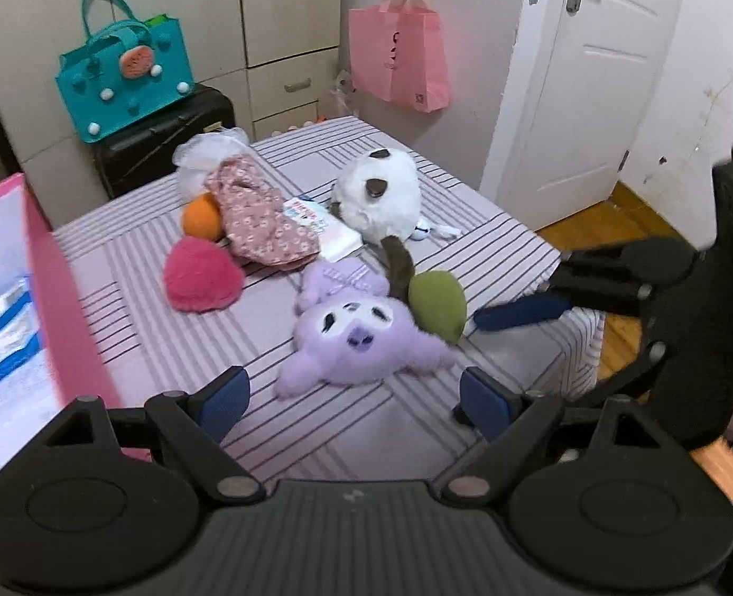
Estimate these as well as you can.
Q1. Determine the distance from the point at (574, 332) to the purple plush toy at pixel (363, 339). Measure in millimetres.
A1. 184 millimetres.

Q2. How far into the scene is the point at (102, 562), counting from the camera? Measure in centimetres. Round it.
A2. 3 centimetres.

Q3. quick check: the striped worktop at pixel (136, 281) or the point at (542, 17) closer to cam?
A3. The striped worktop at pixel (136, 281).

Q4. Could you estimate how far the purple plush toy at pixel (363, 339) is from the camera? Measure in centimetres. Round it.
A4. 24 centimetres.

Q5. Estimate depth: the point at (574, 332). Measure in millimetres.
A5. 294 millimetres.

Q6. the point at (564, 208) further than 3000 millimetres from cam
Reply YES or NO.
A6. NO.

